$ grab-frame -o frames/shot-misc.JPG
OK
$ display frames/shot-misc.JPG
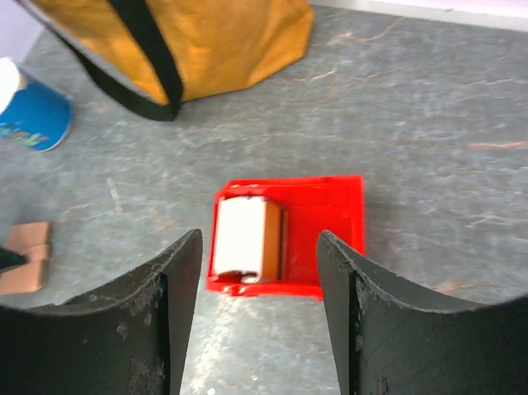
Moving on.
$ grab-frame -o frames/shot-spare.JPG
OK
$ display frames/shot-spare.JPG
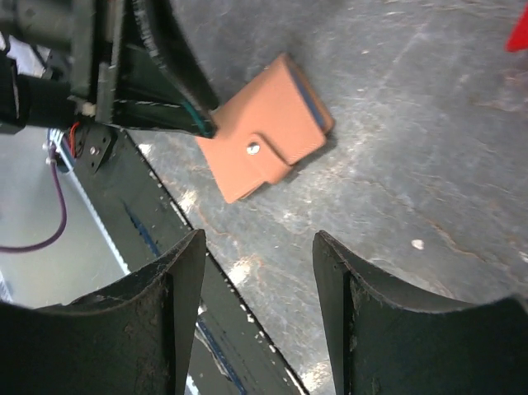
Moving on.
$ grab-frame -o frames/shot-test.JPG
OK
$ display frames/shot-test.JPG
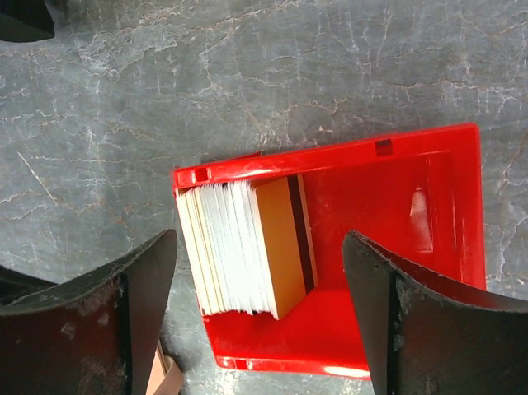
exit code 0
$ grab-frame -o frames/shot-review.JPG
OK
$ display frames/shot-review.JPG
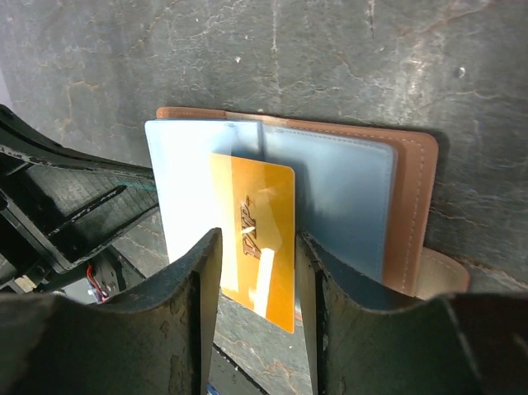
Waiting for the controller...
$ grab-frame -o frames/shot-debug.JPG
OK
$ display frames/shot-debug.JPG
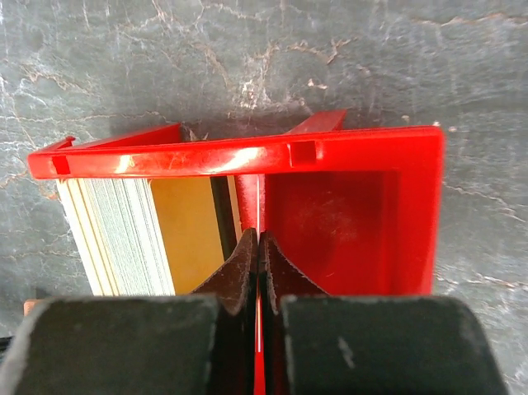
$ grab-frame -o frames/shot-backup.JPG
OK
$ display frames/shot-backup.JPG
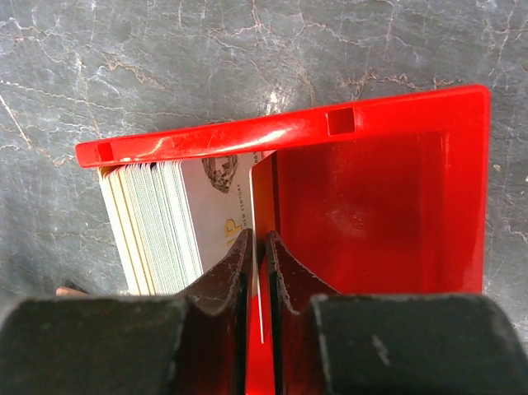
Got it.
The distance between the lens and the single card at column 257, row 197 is 13.5 cm.
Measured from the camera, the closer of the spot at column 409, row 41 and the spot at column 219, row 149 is the spot at column 219, row 149.
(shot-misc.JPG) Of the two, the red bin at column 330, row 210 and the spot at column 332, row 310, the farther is the red bin at column 330, row 210.
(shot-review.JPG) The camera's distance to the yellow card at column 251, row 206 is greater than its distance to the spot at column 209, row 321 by 4.5 cm.
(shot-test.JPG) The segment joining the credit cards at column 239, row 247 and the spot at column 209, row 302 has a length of 4.8 cm.
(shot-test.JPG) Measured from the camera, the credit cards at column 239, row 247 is 19.7 cm away.
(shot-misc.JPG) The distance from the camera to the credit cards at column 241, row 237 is 36.2 cm.
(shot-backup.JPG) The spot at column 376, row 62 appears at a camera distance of 15.2 cm.
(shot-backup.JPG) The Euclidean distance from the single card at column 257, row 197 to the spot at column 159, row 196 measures 4.8 cm.
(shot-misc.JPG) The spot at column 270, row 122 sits 45.8 cm from the camera.
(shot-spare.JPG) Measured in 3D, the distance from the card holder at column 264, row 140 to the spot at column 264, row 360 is 19.4 cm.
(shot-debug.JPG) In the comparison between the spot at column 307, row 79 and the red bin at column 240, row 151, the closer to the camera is the red bin at column 240, row 151.
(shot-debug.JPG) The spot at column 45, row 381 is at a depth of 2.9 cm.
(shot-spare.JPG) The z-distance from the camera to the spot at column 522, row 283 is 18.3 cm.
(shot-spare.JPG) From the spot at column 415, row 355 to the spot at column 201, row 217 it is 28.0 cm.
